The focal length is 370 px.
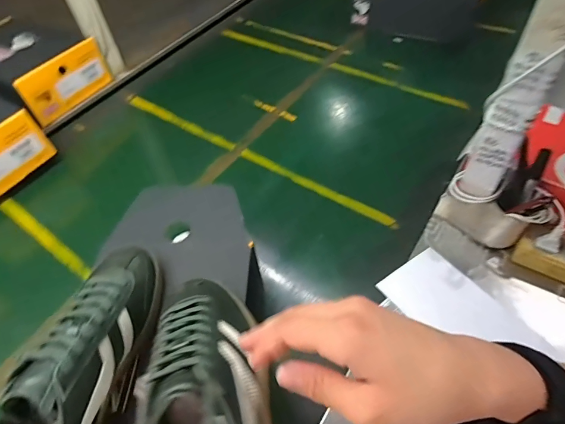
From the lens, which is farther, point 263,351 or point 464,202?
point 464,202

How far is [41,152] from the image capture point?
0.696 m

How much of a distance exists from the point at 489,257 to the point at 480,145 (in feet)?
0.579

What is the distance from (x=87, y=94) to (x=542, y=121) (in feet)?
2.892

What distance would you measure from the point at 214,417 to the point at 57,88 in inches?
30.77

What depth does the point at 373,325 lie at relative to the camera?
0.223 m

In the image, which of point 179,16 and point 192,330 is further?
point 179,16

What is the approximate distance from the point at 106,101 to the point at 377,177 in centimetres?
64.0

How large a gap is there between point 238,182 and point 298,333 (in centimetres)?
43.3

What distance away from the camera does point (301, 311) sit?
24.7cm

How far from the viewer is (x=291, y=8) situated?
1.179 m

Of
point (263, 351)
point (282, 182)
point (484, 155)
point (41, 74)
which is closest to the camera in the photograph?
point (263, 351)

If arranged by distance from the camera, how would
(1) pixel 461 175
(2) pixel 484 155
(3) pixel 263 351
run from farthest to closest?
(1) pixel 461 175
(2) pixel 484 155
(3) pixel 263 351

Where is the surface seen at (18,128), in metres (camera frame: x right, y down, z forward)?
(-0.473, -0.151, 0.649)

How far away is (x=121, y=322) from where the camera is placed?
14.50 inches

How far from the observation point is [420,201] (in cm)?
68.5

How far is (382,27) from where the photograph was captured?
97.8cm

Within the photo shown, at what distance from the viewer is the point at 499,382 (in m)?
0.218

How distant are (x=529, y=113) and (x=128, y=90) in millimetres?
816

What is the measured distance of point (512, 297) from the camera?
489 mm

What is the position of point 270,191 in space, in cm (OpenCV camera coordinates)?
(-2.1, -3.7, 63.6)

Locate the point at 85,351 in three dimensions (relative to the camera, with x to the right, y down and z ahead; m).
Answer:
(-0.172, 0.121, 0.326)
